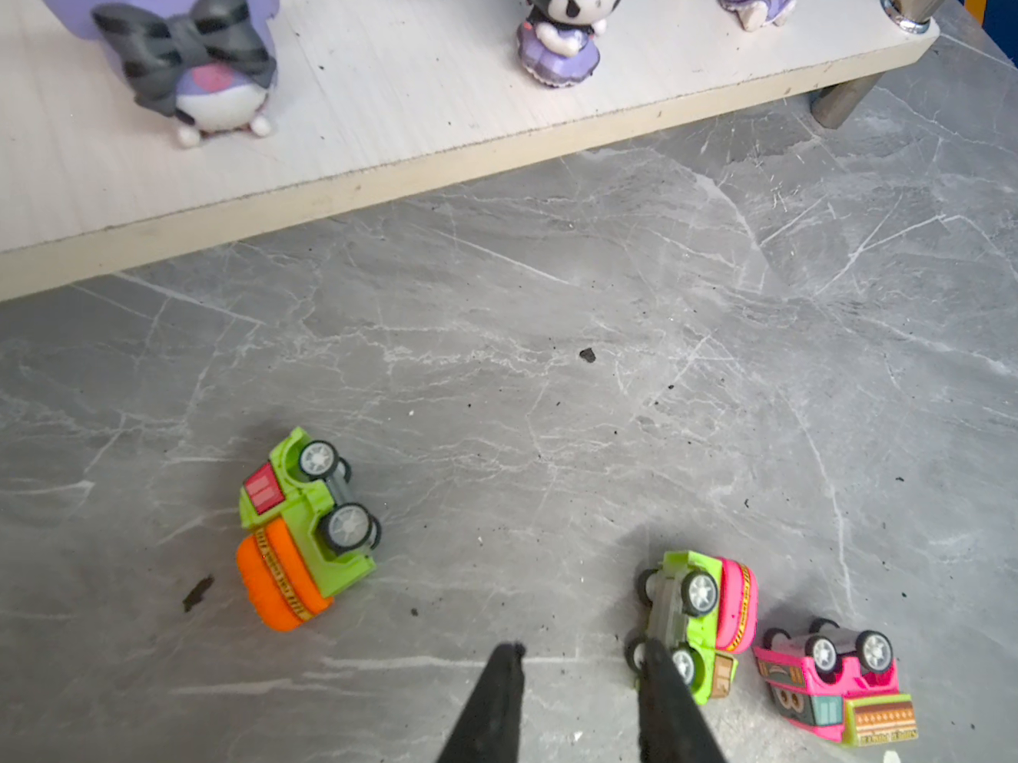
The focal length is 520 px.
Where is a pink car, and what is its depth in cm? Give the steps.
Position in the image: (832, 678)
Edge pixels: (771, 699), (896, 671)
Size in the image = √((896 - 771)² + (699 - 671)²) = 128 px
True size ≈ 4.7 cm
Depth = focal length × true size / size in the image = 520 × 4.7 / 128 = 19.1 cm
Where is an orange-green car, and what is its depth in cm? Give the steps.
Position in the image: (310, 543)
Edge pixels: (264, 464), (333, 596)
Size in the image = √((333 - 264)² + (596 - 464)²) = 149 px
True size ≈ 4.3 cm
Depth = focal length × true size / size in the image = 520 × 4.3 / 149 = 15.0 cm
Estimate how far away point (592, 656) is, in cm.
18.7
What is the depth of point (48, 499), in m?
0.160
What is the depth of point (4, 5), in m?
0.144
